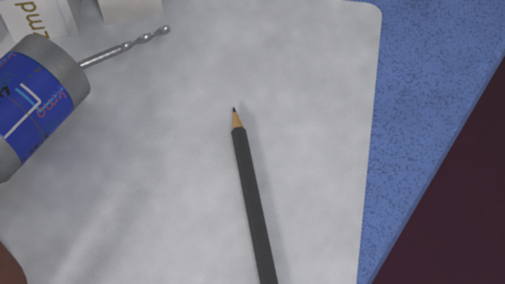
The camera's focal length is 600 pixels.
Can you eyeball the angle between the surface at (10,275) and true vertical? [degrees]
0

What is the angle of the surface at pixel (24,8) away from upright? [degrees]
0

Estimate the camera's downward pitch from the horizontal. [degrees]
54

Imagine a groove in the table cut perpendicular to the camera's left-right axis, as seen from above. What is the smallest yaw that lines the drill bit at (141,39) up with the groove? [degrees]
62

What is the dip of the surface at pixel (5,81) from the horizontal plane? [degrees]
9

